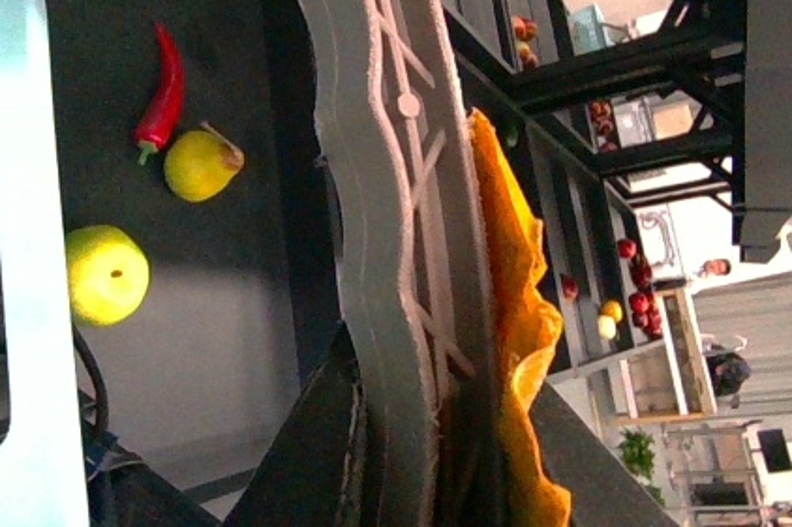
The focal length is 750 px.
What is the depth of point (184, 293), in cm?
73.8
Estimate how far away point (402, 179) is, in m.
0.08
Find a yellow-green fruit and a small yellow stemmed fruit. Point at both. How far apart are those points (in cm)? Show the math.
Yellow-green fruit: at (104, 271), depth: about 57.2 cm
Small yellow stemmed fruit: at (203, 164), depth: about 73.1 cm
Difference in the image plane: about 9.7 cm
Depth difference = 73.1 - 57.2 = 15.9 cm
Distance = sqrt(difference in the image plane^2 + depth difference^2) = sqrt(9.7^2 + 15.9^2) = 18.6 cm
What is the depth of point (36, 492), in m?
0.25
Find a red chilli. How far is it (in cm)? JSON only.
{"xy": [160, 92], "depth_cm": 75.0}
